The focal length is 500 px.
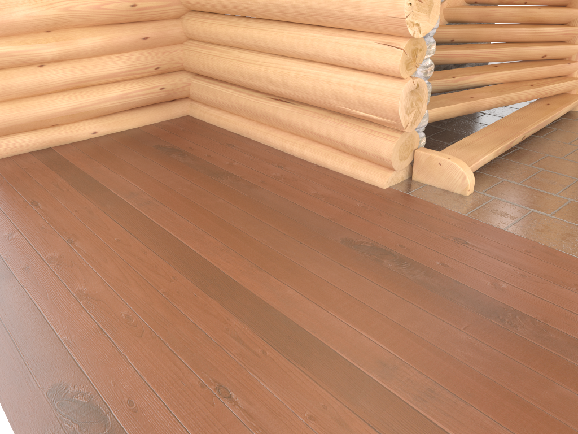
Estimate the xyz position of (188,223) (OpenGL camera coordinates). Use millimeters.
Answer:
(-736, -48, -3677)

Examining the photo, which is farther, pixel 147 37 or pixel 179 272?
pixel 147 37

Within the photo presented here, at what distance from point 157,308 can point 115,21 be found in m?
3.69

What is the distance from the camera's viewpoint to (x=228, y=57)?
524 centimetres

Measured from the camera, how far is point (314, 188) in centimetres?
417

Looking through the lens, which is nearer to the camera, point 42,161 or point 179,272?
point 179,272

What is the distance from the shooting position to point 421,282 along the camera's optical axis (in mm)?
2958

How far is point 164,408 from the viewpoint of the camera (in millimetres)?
2181

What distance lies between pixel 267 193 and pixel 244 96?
166 centimetres

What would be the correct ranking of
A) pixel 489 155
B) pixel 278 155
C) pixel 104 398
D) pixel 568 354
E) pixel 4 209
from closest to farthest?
pixel 104 398
pixel 568 354
pixel 4 209
pixel 489 155
pixel 278 155

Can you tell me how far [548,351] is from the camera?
7.98 ft

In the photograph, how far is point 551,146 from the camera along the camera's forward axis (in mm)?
4915

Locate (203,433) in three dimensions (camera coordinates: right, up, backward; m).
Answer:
(-0.35, -0.89, -2.06)

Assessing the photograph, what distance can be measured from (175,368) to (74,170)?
9.55ft

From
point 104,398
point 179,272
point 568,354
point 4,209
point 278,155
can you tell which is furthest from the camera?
point 278,155

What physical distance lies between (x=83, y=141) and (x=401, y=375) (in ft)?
14.3

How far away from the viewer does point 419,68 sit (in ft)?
13.0

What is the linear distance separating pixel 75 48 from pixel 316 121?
8.44 ft

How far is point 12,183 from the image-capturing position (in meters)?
4.40

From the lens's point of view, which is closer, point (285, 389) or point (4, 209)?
point (285, 389)

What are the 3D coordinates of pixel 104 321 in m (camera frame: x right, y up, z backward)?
(-1.00, -0.57, -2.71)

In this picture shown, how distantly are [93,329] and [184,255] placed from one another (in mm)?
797

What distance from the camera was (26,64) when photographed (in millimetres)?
4854
